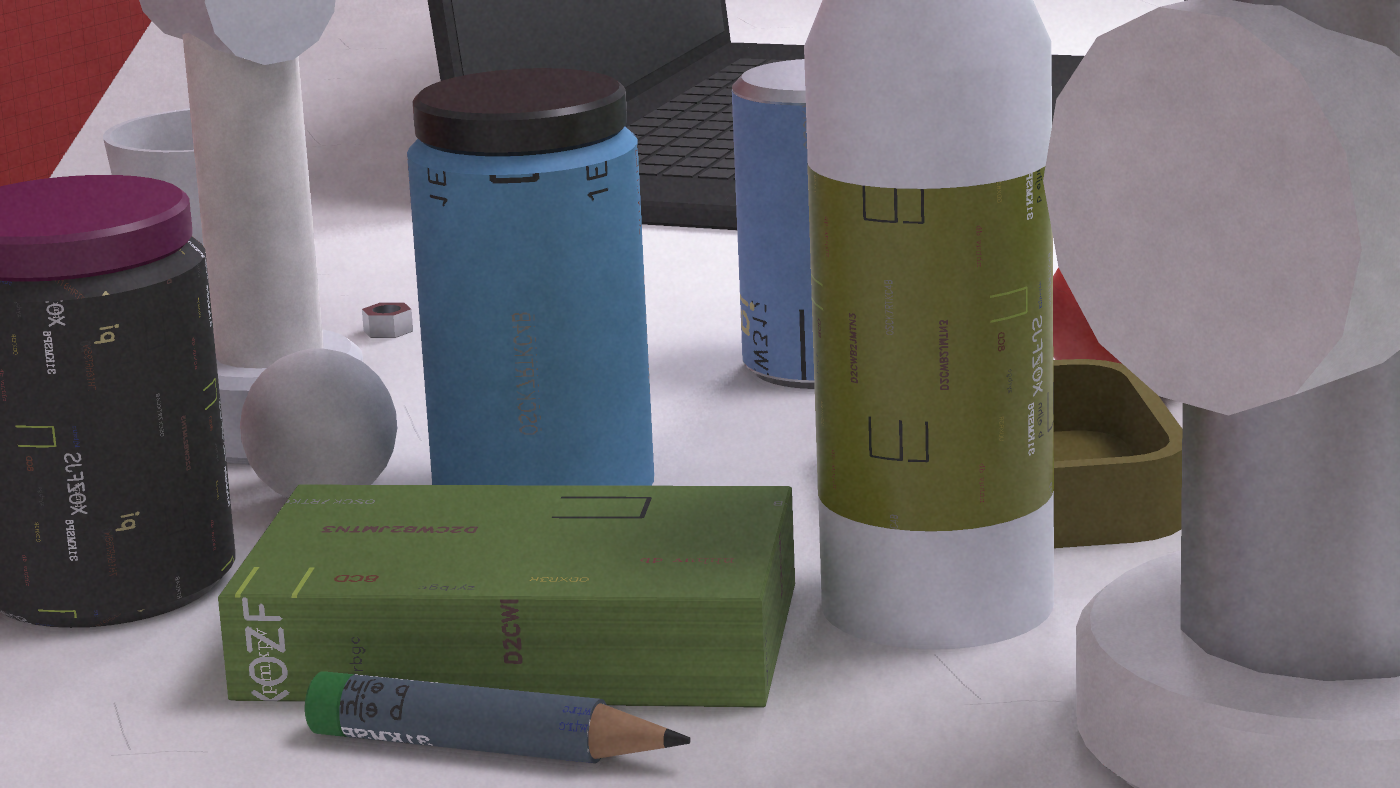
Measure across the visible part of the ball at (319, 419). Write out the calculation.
Physical span ≈ 5.5 cm
Opposite edges: (241, 432), (394, 408)
Span in pixels = √((394 − 241)² + (432 − 408)²) = 155 px
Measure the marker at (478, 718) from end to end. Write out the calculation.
Physical span ≈ 11.8 cm
Opposite edges: (305, 701), (690, 740)
Span in pixels = √((690 − 305)² + (740 − 701)²) = 387 px
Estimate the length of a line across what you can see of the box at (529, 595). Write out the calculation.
Physical span ≈ 18.1 cm
Opposite edges: (220, 594), (791, 597)
Span in pixels = √((791 − 220)² + (597 − 594)²) = 571 px
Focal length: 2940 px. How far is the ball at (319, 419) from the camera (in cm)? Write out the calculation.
Depth = focal length × physical span / span in pixels = 2940 × 5.5 / 155 = 104.3 cm
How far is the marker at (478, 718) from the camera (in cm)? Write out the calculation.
Depth = focal length × physical span / span in pixels = 2940 × 11.8 / 387 = 89.6 cm
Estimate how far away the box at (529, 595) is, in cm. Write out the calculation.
Depth = focal length × physical span / span in pixels = 2940 × 18.1 / 571 = 93.2 cm
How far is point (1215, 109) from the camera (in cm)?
75.8
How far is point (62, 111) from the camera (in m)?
4.336
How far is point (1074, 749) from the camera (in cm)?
85.7
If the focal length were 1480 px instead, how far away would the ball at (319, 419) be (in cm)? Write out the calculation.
Depth = focal length × physical span / span in pixels = 1480 × 5.5 / 155 = 52.5 cm
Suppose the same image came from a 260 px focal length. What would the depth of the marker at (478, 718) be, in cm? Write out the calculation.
Depth = focal length × physical span / span in pixels = 260 × 11.8 / 387 = 7.9 cm
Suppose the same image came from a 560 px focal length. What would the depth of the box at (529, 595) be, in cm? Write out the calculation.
Depth = focal length × physical span / span in pixels = 560 × 18.1 / 571 = 17.8 cm
